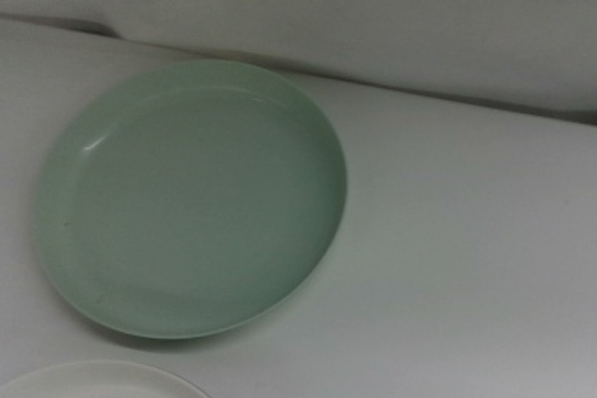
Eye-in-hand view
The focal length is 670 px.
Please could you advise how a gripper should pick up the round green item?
Grip it gently by the raised rim and keep it level while lifting.

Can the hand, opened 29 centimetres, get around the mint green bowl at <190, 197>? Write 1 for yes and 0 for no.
1

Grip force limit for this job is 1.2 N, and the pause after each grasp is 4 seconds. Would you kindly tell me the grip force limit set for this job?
1.2 N

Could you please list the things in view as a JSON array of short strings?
["pale green round dish", "white round-rimmed item, partly in view", "white surface"]

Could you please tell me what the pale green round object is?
A shallow dish or plate

